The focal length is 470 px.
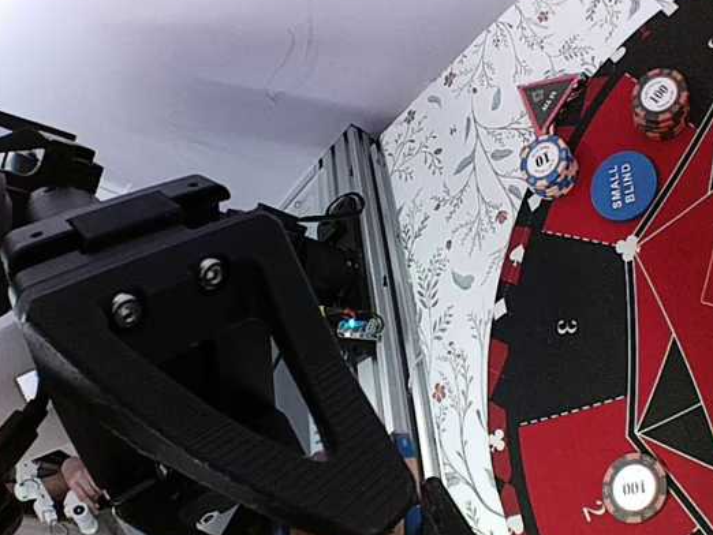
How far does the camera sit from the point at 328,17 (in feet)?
1.536

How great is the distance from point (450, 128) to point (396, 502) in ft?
1.349

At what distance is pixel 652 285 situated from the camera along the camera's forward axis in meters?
0.235

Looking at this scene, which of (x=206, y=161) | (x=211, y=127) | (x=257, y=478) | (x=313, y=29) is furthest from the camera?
(x=206, y=161)

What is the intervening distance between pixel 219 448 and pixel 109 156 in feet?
2.180

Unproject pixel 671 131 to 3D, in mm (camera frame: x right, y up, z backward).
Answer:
(197, 83, -237)

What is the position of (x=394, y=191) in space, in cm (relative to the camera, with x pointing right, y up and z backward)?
(3.9, 7.9, -48.0)

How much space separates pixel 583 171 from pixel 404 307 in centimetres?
19.5

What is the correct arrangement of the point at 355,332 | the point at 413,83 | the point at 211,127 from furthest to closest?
the point at 211,127 → the point at 413,83 → the point at 355,332

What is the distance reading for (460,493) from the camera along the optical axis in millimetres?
303

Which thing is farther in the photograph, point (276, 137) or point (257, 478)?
point (276, 137)

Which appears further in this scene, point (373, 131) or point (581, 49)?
point (373, 131)

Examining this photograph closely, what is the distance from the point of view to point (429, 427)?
0.348m

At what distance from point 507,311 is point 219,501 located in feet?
0.813

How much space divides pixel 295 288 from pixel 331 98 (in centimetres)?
51.2

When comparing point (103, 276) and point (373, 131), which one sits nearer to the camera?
point (103, 276)

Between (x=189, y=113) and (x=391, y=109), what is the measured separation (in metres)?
0.265

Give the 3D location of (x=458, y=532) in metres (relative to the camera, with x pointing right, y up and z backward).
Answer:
(0.018, -0.045, -0.070)

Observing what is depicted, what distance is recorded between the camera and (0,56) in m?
0.435

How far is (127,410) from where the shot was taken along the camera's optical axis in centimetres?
7.0

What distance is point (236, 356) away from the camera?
0.431 feet

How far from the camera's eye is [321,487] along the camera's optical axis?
6.9 centimetres

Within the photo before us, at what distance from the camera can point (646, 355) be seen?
22.7 cm
